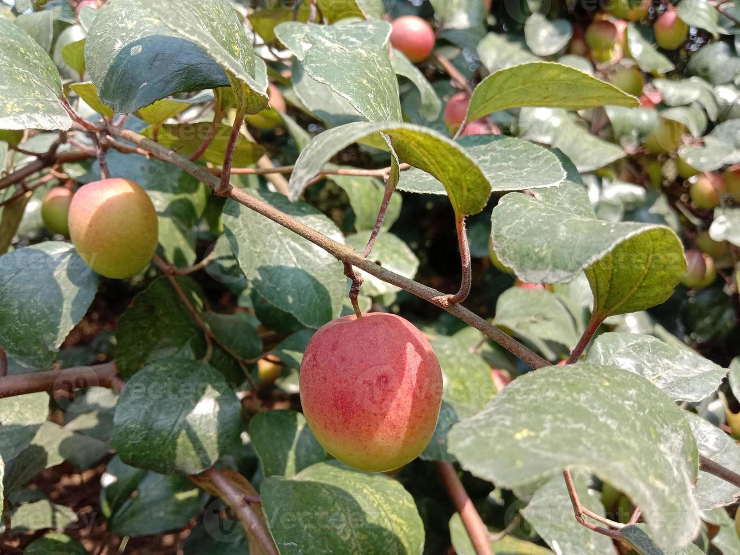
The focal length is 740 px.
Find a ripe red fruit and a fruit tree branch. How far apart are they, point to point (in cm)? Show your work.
Ripe red fruit: pixel (371, 391), depth ≈ 17.3 cm
Fruit tree branch: pixel (334, 246), depth ≈ 17.6 cm
Offset across the image ≈ 3.5 cm
Depth offset = 17.6 − 17.3 = 0.3 cm
Distance = √(offset across the image² + depth offset²) = √(3.5² + 0.3²) = 3.5 cm
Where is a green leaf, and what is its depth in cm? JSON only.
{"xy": [580, 434], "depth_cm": 12.5}
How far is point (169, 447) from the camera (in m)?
0.229
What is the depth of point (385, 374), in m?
0.174
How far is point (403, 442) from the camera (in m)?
0.175
